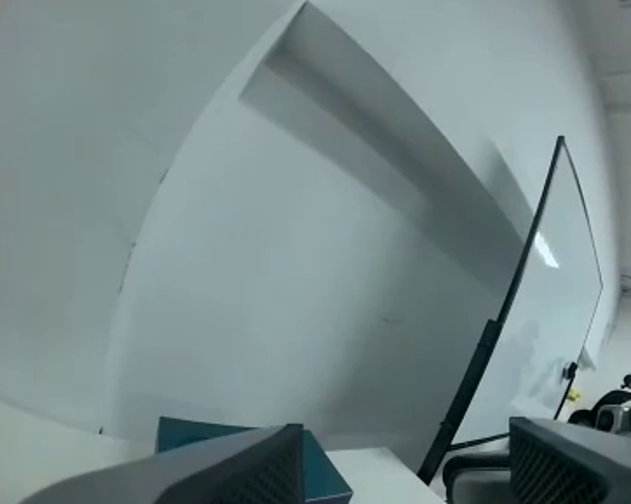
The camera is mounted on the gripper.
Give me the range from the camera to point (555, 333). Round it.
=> 58 cm
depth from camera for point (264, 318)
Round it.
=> 57 cm
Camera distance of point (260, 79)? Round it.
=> 52 cm
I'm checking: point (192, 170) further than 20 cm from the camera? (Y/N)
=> Y
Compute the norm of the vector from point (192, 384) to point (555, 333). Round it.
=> 103 cm
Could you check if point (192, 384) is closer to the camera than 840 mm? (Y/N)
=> Y
